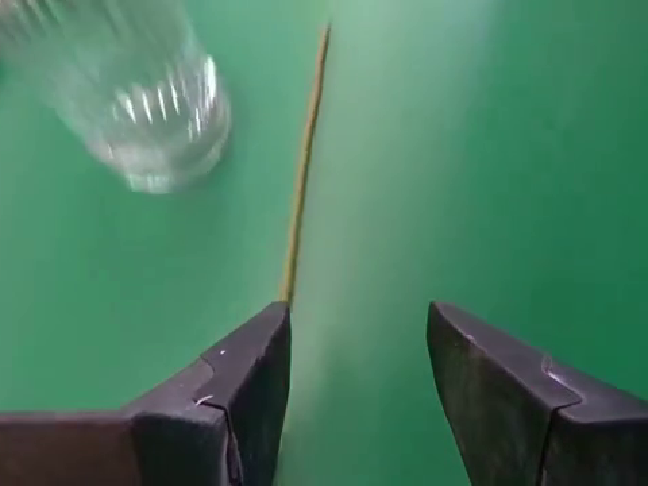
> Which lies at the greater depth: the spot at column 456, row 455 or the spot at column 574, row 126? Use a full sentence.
From the camera's viewpoint, the farther of the spot at column 456, row 455 and the spot at column 574, row 126 is the spot at column 574, row 126.
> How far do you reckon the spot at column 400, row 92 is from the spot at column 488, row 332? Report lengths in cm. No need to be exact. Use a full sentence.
The distance separating the spot at column 400, row 92 and the spot at column 488, row 332 is roughly 14 centimeters.
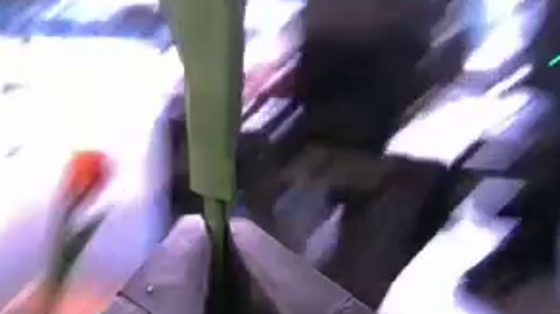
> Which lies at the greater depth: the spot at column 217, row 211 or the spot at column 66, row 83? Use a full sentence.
From the camera's viewpoint, the farther of the spot at column 217, row 211 and the spot at column 66, row 83 is the spot at column 66, row 83.
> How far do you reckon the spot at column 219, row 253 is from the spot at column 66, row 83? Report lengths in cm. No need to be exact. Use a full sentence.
The distance separating the spot at column 219, row 253 and the spot at column 66, row 83 is roughly 416 centimeters.
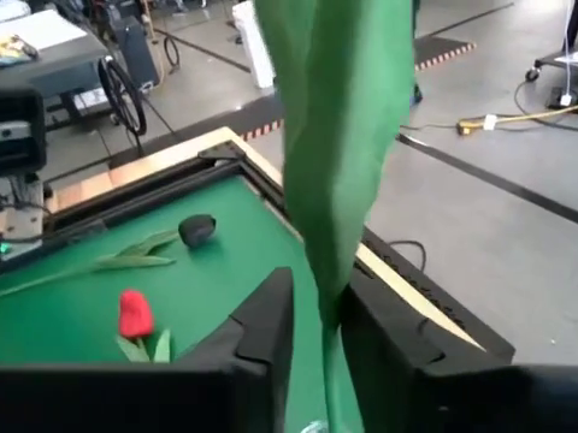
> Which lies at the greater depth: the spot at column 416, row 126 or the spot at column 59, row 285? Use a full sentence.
From the camera's viewpoint, the farther of the spot at column 416, row 126 and the spot at column 59, row 285 is the spot at column 416, row 126.
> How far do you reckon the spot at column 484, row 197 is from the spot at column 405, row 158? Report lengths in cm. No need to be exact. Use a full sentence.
The distance separating the spot at column 484, row 197 and the spot at column 405, row 158 is roughly 50 centimeters.
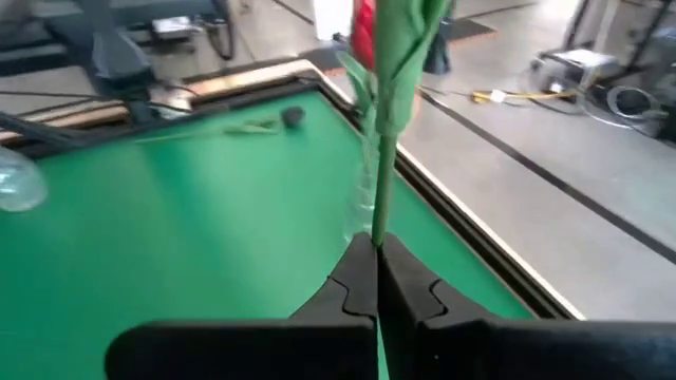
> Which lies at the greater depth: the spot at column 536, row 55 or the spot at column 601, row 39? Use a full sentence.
From the camera's viewpoint, the farther of the spot at column 536, row 55 and the spot at column 601, row 39 is the spot at column 536, row 55.
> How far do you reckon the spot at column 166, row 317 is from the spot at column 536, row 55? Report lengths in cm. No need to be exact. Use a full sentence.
The distance separating the spot at column 166, row 317 and the spot at column 536, row 55 is roughly 359 centimeters.
